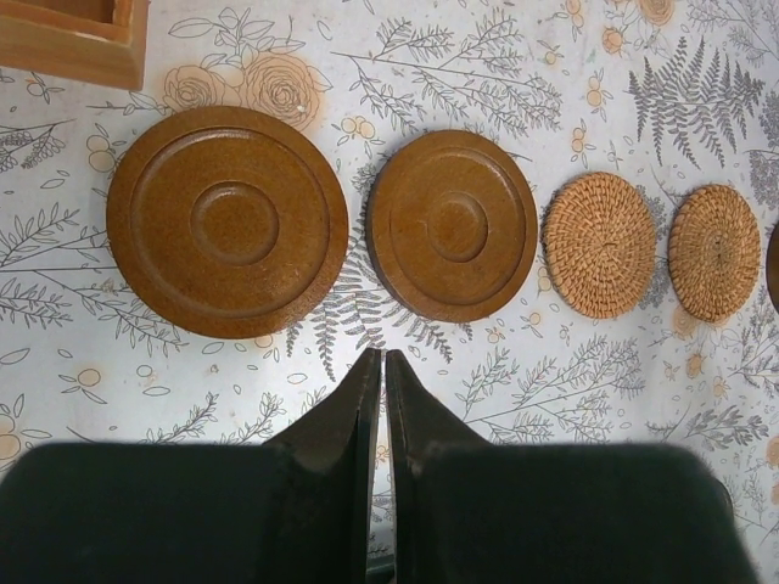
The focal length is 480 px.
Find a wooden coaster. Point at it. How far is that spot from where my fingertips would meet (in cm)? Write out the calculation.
Where the fingertips would meet: pixel (380, 357), depth ≈ 14.9 cm
Wooden coaster: pixel (228, 222), depth ≈ 22.4 cm
Ahead = object depth - fingertip depth = 22.4 - 14.9 = 7.5 cm
Right of the fingertips ≈ -7.4 cm
Down from the fingertips ≈ -5.5 cm
Straight-line distance = √(ahead² + right² + down²) = √(7.5² + (-7.4)² + (-5.5)²) = 11.9 cm
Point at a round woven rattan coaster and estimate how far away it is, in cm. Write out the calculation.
Position in the image: (715, 236)
Edges: (715, 185), (715, 321)
Apparent span = 321 - 185 = 136 px
Real span ≈ 10.6 cm
Distance = focal length × real span / apparent span = 480 × 10.6 / 136 = 37.4 cm
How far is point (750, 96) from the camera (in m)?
0.384
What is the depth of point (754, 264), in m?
0.387
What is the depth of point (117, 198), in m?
0.201
